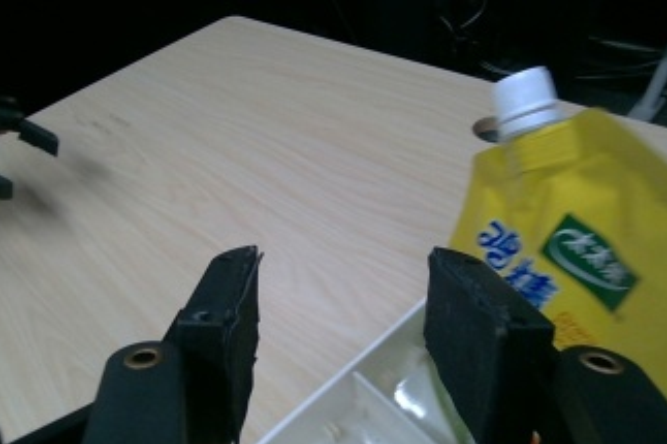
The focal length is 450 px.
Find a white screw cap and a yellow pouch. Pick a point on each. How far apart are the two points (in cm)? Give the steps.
White screw cap: at (525, 98), depth ≈ 16.2 cm
Yellow pouch: at (595, 228), depth ≈ 14.7 cm
Gap in the image plane ≈ 5.0 cm
Depth gap = 16.2 - 14.7 = 1.5 cm
Straight-line distance = √(gap in the image plane² + depth gap²) = √(5.0² + 1.5²) = 5.2 cm
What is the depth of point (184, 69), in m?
0.67
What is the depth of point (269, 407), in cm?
30.2
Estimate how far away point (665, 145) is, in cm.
41.6
